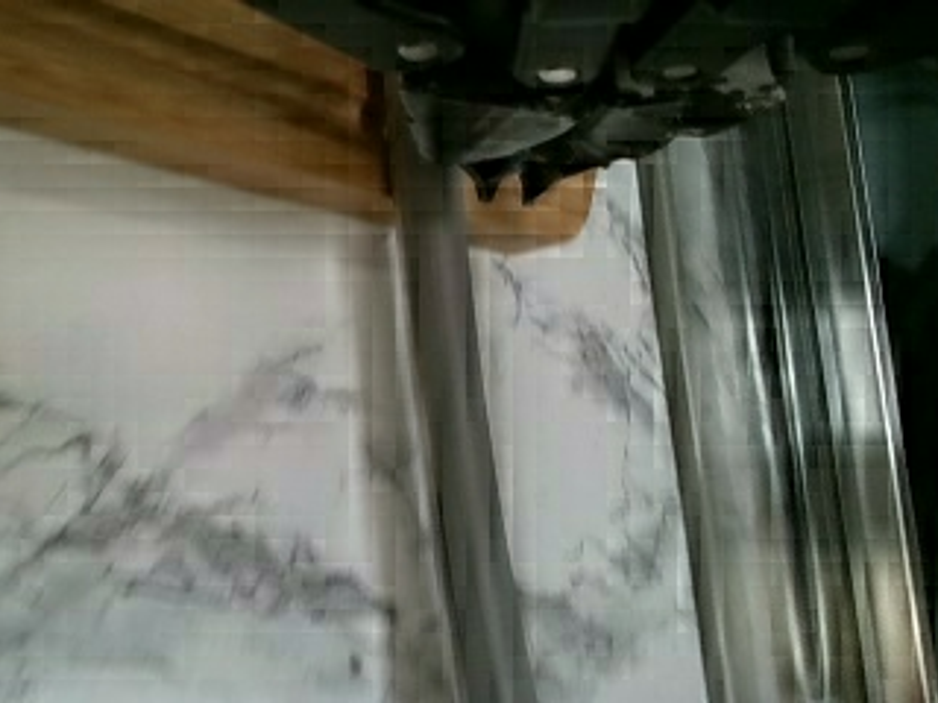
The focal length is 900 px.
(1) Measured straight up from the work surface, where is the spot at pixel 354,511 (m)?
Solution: ~0.000 meters
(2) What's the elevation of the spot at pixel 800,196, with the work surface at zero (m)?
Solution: ~0.033 meters
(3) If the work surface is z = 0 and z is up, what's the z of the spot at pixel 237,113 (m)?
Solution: ~0.017 meters
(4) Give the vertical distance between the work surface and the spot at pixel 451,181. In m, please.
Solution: ~0.036 meters
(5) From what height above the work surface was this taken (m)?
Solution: ~0.186 meters
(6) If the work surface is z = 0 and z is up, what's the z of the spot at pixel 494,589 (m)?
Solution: ~0.039 meters
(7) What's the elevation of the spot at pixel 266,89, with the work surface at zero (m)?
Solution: ~0.017 meters
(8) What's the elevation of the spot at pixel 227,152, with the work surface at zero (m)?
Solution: ~0.015 meters
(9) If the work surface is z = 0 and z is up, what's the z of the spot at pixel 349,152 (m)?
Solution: ~0.018 meters
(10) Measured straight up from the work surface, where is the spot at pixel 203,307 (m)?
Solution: ~0.000 meters
